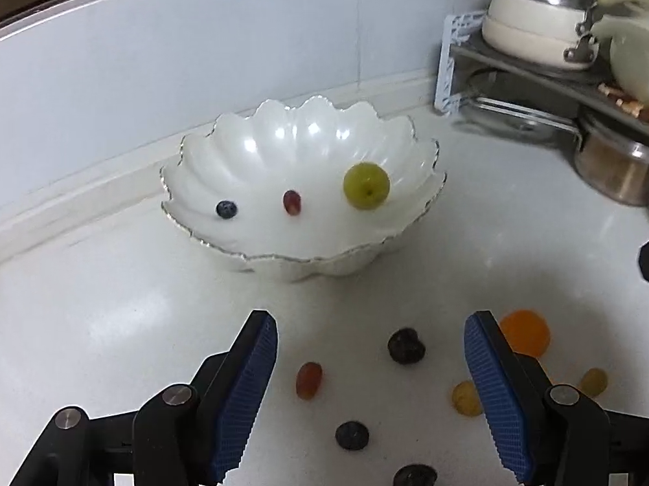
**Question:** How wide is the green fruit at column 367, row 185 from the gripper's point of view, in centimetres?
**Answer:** It's about 4.9 centimetres across.

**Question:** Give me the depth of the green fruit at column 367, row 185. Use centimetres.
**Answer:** Somewhere near 39.8 centimetres.

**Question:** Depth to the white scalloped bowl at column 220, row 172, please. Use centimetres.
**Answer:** It's about 43.6 centimetres away.

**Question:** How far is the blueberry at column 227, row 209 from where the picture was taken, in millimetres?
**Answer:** Looks like 395 millimetres.

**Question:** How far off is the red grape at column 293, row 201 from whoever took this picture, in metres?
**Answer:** Somewhere near 0.406 metres.

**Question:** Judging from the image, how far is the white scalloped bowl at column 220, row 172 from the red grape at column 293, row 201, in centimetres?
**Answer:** About 10.4 centimetres, straight-line.

